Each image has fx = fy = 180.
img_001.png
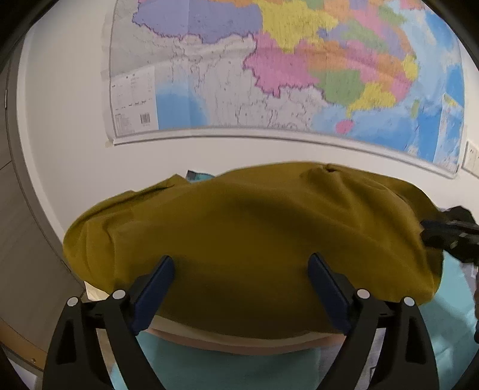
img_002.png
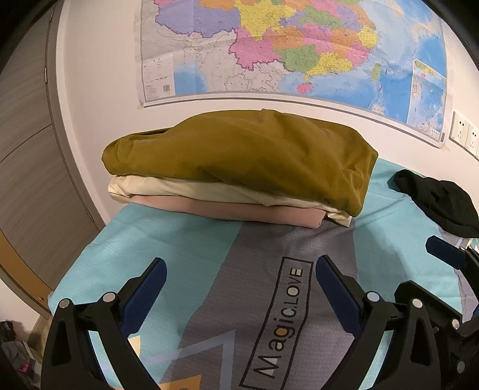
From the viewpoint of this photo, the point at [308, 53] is 284 mm away.
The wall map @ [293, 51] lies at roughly 291 mm from the camera.
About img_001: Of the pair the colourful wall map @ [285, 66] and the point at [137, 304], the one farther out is the colourful wall map @ [285, 66].
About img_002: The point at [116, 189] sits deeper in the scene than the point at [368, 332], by 273 mm.
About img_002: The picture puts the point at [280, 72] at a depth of 337 mm.
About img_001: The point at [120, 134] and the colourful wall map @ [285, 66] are 359 mm apart.
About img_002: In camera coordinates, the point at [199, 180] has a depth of 230 mm.
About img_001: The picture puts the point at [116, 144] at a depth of 343 mm.
